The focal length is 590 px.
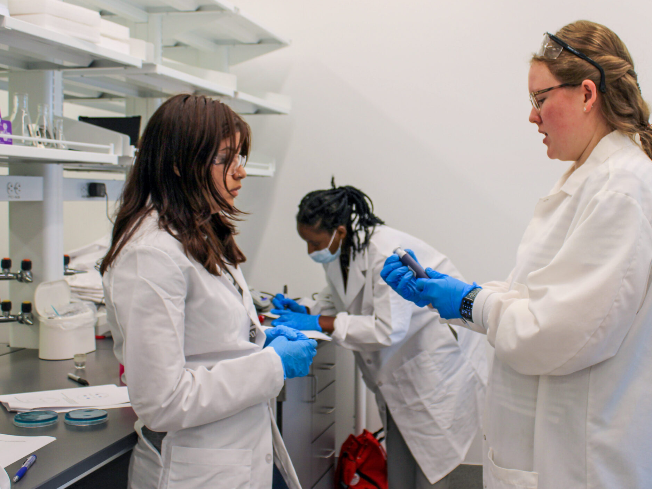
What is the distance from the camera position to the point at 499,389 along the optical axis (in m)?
1.17

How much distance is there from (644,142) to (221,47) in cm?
215

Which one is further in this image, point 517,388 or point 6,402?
point 6,402

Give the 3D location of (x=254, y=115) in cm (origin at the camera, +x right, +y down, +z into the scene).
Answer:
(-36, -66, 305)

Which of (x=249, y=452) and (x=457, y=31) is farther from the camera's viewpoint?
(x=457, y=31)

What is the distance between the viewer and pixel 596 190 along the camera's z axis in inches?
40.3

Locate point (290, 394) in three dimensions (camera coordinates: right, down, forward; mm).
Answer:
(-119, 516, 2051)

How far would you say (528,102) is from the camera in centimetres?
259

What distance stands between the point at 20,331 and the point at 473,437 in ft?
5.42

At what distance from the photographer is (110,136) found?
1.81 m

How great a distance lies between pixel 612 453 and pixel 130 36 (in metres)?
2.54

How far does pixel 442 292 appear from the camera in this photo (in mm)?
1288

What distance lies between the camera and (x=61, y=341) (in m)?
1.94

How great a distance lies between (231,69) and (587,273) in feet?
8.05

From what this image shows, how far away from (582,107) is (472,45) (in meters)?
1.74

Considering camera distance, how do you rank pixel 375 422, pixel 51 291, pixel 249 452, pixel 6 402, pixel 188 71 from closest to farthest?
pixel 249 452
pixel 6 402
pixel 51 291
pixel 188 71
pixel 375 422

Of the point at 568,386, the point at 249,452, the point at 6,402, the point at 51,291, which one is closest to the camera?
the point at 568,386

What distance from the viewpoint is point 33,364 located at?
1.90 metres

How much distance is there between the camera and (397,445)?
2196 millimetres

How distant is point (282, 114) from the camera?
289cm

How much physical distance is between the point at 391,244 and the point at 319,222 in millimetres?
270

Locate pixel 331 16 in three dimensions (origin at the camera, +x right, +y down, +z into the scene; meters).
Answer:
(0.03, -1.11, 2.87)

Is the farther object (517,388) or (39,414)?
(39,414)
